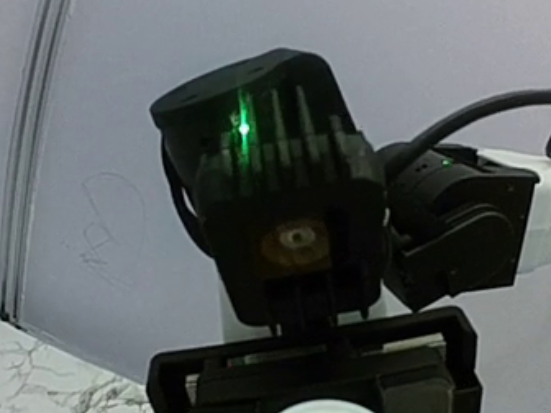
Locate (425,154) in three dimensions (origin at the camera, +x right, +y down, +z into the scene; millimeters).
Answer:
(71, -25, 254)

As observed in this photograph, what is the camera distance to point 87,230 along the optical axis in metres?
0.751

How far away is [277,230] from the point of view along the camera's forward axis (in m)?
0.108

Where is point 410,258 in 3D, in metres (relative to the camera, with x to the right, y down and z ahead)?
(0.053, 0.020, 0.214)

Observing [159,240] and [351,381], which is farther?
[159,240]

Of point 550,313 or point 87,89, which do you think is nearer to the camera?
point 550,313

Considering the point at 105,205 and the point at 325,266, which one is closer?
the point at 325,266

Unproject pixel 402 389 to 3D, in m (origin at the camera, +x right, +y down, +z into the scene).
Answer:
(0.033, 0.048, 0.138)

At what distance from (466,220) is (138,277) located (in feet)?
1.956

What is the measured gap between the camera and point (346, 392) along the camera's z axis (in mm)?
144

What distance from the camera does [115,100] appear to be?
2.318ft

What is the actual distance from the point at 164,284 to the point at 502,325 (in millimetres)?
445

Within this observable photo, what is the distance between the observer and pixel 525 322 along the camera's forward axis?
0.633 meters

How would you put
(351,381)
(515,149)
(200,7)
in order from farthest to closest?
(200,7) > (515,149) > (351,381)

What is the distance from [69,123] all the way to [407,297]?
630 millimetres

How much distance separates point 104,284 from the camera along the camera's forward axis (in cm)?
76.0

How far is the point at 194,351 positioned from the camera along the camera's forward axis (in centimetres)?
16.7

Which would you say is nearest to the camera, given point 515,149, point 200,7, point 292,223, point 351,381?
point 292,223

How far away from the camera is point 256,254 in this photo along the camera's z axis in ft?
0.368

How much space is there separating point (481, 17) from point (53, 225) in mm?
635

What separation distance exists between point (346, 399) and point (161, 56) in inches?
24.05

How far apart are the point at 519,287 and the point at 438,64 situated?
0.287 metres

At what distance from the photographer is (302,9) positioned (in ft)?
2.057
